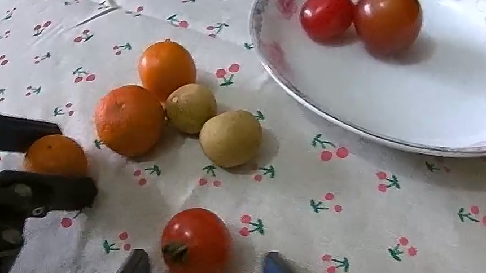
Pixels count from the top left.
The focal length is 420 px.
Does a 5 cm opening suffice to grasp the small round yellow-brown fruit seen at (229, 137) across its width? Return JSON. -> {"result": true}
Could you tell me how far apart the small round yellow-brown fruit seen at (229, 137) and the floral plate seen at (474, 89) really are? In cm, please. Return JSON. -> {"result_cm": 15}
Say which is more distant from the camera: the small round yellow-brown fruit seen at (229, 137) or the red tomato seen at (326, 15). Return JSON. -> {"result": "red tomato"}
